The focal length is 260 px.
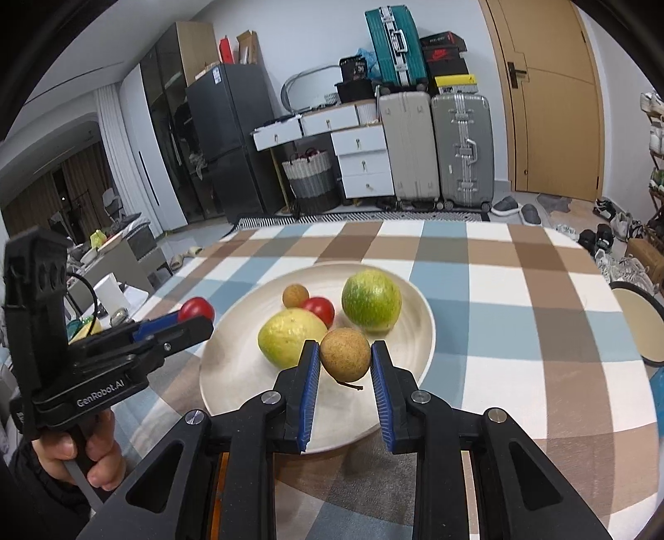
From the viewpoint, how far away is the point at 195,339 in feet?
0.509

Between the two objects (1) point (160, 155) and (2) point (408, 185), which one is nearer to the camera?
(2) point (408, 185)

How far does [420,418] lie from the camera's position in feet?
0.232

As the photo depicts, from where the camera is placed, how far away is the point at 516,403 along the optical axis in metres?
0.137

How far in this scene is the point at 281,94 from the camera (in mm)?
1706

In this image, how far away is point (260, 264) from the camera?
1.282 ft

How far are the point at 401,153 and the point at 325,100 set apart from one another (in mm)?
835

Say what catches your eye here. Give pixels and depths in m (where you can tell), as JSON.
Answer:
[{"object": "small brown round fruit", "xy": [345, 354], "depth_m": 0.114}, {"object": "plate", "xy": [245, 374], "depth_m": 0.213}, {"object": "round board", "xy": [637, 324]}]

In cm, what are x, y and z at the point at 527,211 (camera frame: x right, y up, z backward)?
(109.5, 45.0, -118.0)

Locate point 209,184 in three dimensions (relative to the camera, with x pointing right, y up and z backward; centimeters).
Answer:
(-138.0, 105.7, -220.3)

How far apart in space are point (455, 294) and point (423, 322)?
69mm

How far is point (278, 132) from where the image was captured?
159.6cm

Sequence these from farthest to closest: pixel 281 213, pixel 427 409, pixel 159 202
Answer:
pixel 159 202 > pixel 281 213 > pixel 427 409

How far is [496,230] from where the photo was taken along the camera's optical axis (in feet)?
1.055

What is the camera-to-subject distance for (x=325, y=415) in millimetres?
169

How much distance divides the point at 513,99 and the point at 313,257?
6.608ft

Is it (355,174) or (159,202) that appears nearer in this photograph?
(355,174)

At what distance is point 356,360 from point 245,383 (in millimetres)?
139
